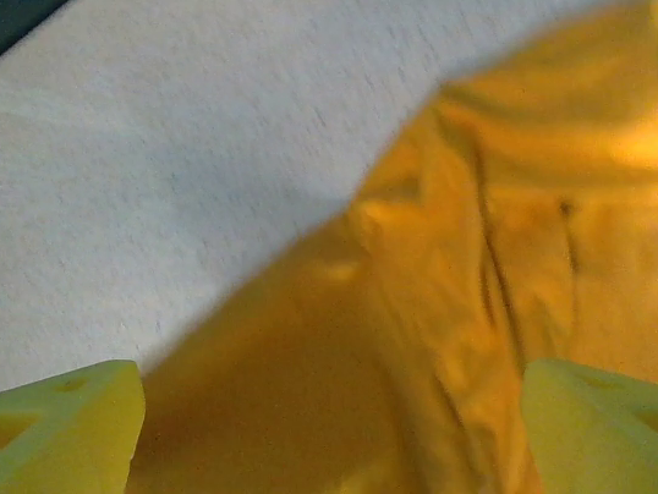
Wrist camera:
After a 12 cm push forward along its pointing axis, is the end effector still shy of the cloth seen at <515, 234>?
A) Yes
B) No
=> A
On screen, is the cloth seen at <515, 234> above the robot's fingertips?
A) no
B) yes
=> B
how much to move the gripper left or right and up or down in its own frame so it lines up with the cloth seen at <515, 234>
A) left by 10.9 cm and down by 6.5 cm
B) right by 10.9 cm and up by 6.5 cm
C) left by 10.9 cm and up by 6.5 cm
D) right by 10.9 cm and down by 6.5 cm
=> D
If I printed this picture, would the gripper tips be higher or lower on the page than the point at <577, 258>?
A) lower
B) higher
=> A
